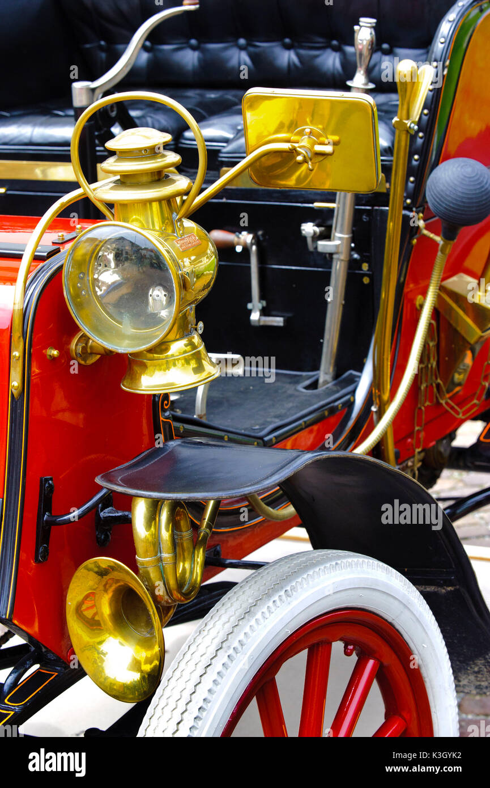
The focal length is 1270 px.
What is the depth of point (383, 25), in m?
2.699
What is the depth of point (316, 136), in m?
1.748
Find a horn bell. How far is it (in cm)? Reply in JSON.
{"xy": [115, 628], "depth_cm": 169.2}
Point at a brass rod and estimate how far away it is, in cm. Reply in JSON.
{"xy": [389, 292], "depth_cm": 210.6}
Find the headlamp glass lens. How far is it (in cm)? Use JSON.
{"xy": [120, 288], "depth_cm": 163.2}
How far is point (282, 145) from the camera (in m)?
1.723
